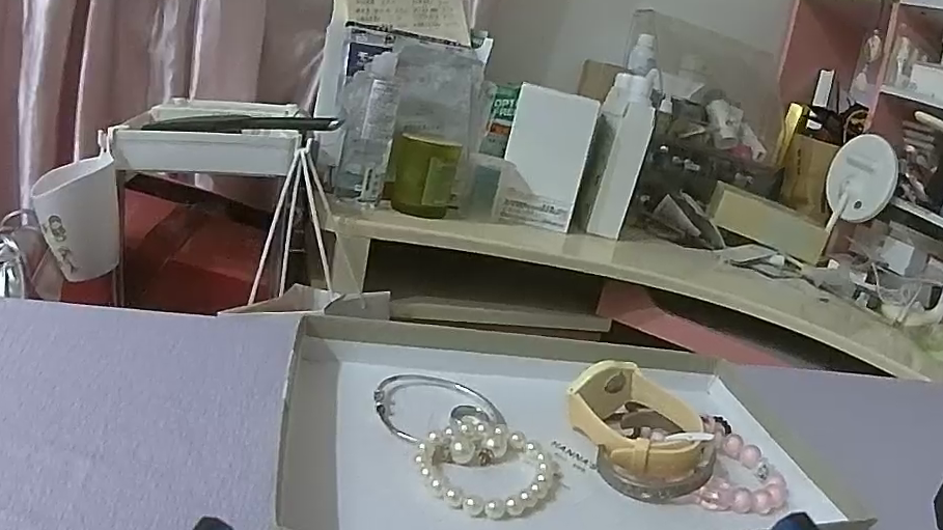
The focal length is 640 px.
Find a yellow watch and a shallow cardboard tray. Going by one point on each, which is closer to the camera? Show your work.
Yellow watch: at (603, 389), depth ≈ 35.9 cm
Shallow cardboard tray: at (355, 511), depth ≈ 26.4 cm
Comparison: 26.4 < 35.9
Answer: shallow cardboard tray
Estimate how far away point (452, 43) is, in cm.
81.2
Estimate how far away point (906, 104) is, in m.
0.939
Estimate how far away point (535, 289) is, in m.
0.859
